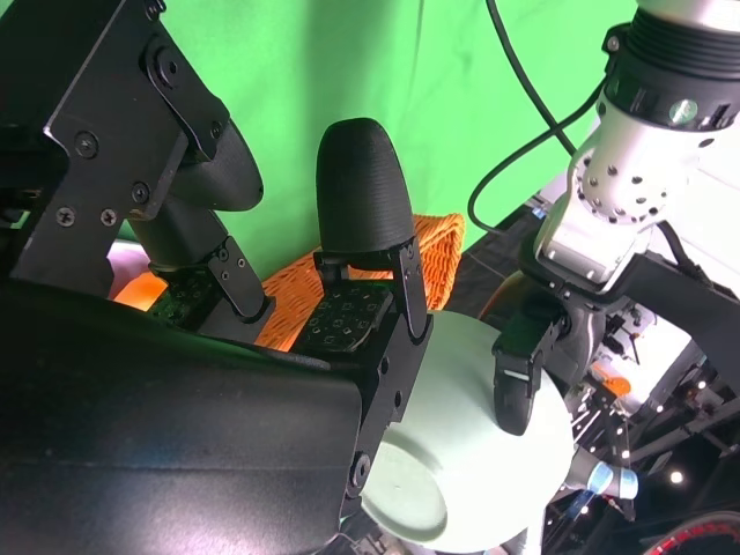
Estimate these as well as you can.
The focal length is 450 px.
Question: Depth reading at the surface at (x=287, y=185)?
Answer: About 37.7 cm

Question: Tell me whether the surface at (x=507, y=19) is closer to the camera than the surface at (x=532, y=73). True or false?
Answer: True

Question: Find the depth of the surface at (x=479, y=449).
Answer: About 31.3 cm

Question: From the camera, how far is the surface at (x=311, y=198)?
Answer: About 41.0 cm

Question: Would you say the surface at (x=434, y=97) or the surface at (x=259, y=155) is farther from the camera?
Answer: The surface at (x=434, y=97)

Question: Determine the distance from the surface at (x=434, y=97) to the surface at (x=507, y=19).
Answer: About 11.8 cm

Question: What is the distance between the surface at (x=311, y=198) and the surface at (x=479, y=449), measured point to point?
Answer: About 25.2 cm

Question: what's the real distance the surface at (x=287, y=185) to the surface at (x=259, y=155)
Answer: About 4.5 cm

